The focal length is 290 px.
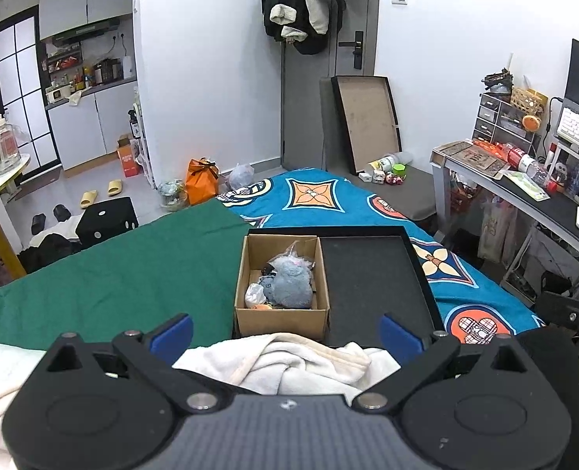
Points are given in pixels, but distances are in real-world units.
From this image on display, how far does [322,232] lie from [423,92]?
0.800 m

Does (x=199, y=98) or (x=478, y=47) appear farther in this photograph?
(x=199, y=98)

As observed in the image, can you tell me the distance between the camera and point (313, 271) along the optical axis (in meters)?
0.577

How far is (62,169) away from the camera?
218.8 centimetres

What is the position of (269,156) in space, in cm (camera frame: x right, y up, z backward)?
(-13.6, 54.6, -197.5)

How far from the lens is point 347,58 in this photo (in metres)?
1.229

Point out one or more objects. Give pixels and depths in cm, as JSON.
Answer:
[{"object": "grey-blue plush toy", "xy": [293, 285], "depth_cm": 49.1}, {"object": "blue patterned cover", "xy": [314, 197], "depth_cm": 86.4}, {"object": "small cardboard box", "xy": [283, 321], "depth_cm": 43.0}, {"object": "cream-white fleece", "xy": [291, 361], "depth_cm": 38.3}, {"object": "green cloth", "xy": [115, 267], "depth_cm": 62.7}, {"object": "shallow black tray", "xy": [373, 283], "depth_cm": 58.8}]

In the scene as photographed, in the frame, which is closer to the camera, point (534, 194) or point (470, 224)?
point (534, 194)

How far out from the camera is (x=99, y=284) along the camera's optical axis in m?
0.581

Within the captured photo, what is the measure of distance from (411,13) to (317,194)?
883mm

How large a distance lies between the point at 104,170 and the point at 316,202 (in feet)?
7.071

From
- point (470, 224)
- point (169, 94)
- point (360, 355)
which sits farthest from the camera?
point (169, 94)

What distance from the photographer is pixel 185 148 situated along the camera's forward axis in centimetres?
162.7

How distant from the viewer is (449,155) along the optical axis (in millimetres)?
625

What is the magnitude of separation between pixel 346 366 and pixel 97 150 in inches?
105.77

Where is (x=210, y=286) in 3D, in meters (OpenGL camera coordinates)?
(-0.166, -0.107, -0.589)

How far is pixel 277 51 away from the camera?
155.2 cm

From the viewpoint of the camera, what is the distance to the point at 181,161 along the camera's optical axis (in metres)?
1.657
